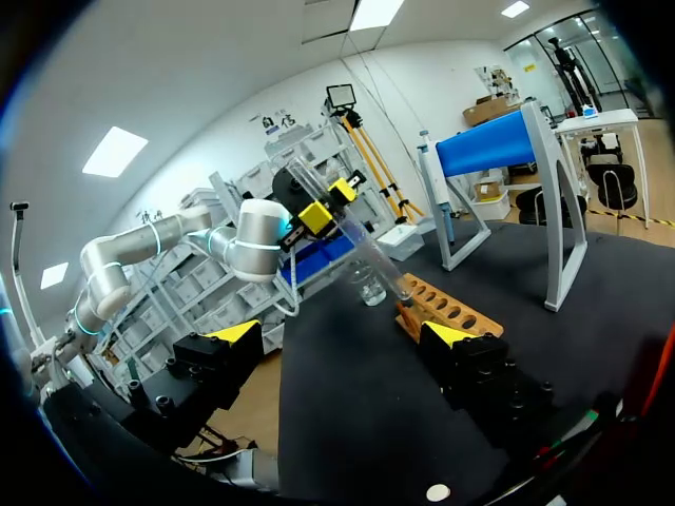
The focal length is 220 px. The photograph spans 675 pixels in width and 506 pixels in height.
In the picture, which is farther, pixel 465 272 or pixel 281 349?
pixel 281 349

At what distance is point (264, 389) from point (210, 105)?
2.881m

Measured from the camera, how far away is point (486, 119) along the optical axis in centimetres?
230.7

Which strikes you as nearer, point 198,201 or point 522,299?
point 522,299

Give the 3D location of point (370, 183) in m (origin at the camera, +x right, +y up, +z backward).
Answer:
(0.257, 0.556, -1.930)

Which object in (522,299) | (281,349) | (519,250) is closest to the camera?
(522,299)

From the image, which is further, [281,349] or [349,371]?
[281,349]

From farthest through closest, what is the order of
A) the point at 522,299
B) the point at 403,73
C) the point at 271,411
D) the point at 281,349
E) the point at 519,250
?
the point at 403,73 → the point at 281,349 → the point at 271,411 → the point at 519,250 → the point at 522,299

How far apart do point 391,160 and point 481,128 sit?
7.944 ft

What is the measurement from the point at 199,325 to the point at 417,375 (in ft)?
7.548

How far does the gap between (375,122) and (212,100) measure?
191.5 cm

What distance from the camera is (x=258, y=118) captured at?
2.154 meters

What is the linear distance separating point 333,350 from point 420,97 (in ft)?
10.627

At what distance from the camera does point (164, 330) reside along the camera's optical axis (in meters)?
2.181

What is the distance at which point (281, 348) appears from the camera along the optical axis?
1905 millimetres

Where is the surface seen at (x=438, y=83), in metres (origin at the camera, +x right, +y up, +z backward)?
(1.454, 2.452, -2.464)

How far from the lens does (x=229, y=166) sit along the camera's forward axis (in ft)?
7.143

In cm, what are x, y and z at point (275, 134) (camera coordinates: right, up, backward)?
(-75.0, 126.6, -222.1)

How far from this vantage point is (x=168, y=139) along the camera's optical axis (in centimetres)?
169.5

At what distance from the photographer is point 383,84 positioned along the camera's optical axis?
234.4 centimetres

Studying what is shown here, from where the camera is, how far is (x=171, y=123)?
1516 mm

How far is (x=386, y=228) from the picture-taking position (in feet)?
6.672

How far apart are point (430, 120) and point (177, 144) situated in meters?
3.284
